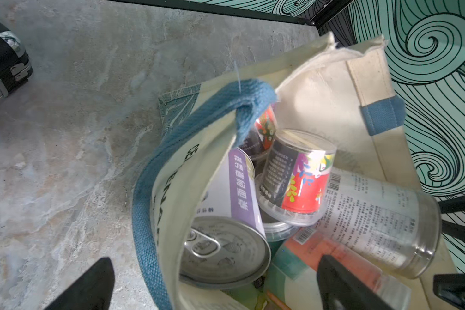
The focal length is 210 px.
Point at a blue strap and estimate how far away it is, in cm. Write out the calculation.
Position in the image: (384, 113)
Edges: (380, 100), (390, 129)
Size in pixels = sqrt((390 - 380)^2 + (129 - 100)^2) = 31 px
Physical size: about 3.8 cm
Depth = focal length * physical size / size in pixels = 210 * 3.8 / 31 = 25.7 cm
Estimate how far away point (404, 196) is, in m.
0.21
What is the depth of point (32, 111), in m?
0.24
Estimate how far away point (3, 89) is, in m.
0.21
